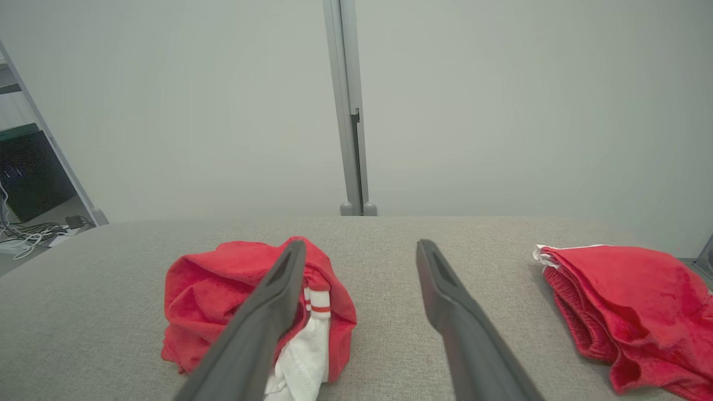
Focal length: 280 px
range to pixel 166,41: 68 centimeters
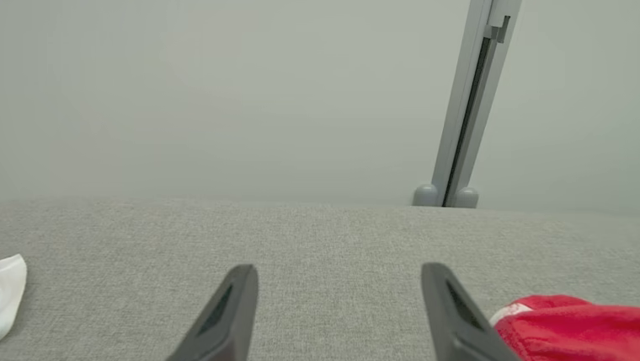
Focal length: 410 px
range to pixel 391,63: 63 centimeters
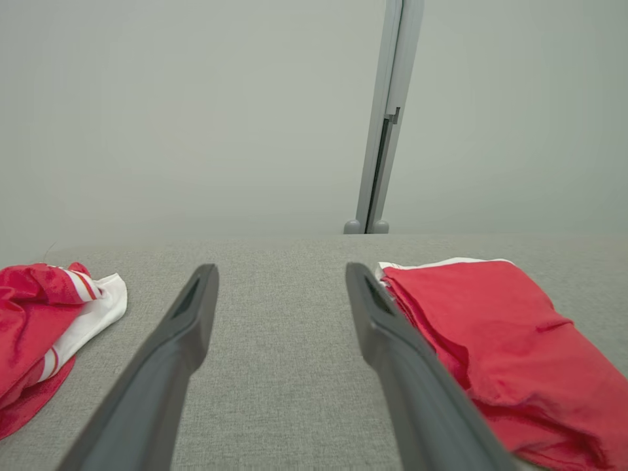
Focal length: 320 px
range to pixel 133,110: 63 centimeters
